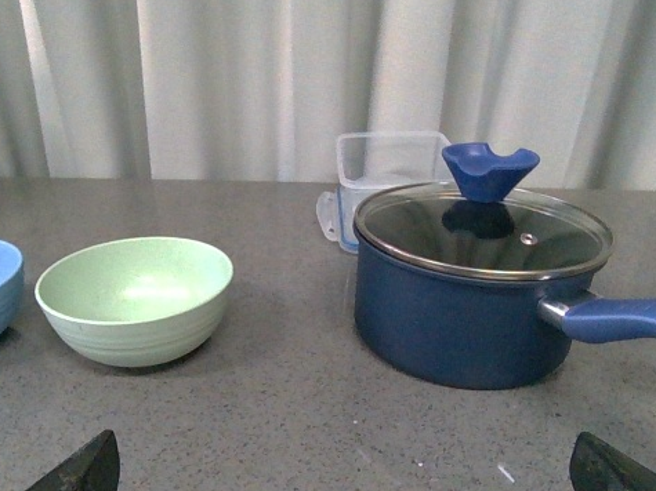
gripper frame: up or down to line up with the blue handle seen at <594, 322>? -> Down
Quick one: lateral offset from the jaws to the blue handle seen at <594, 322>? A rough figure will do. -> Right: 155 millimetres
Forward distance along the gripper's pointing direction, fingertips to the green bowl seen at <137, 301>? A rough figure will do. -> ~313 millimetres
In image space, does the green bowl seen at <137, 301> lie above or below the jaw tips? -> Above
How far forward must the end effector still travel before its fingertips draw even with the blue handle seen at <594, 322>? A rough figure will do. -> ~179 millimetres
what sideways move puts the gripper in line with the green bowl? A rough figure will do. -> Left: 130 millimetres
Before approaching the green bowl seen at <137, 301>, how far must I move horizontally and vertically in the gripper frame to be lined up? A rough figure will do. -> Left: 130 millimetres and down: 136 millimetres
